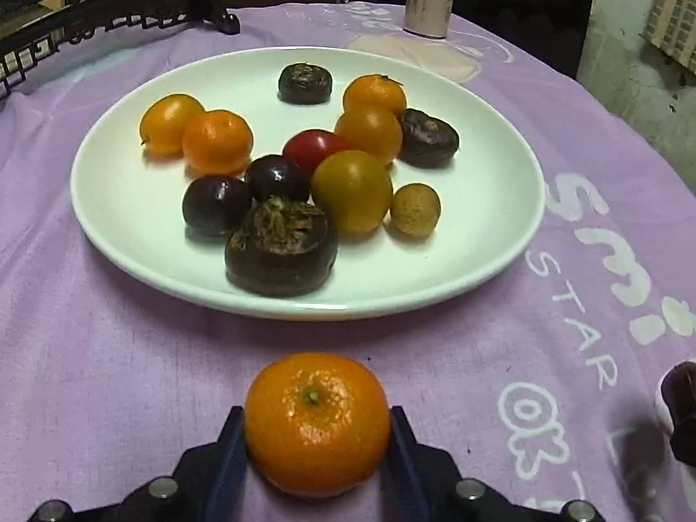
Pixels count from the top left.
[request] the depth at the orange mandarin at pixel (317, 422)? Measure in centimeters. Round it.
[reply] ~10cm.
[request] how wide would u say the orange mandarin at pixel (317, 422) is
Measure in centimeters. Round it.
[reply] ~4cm.
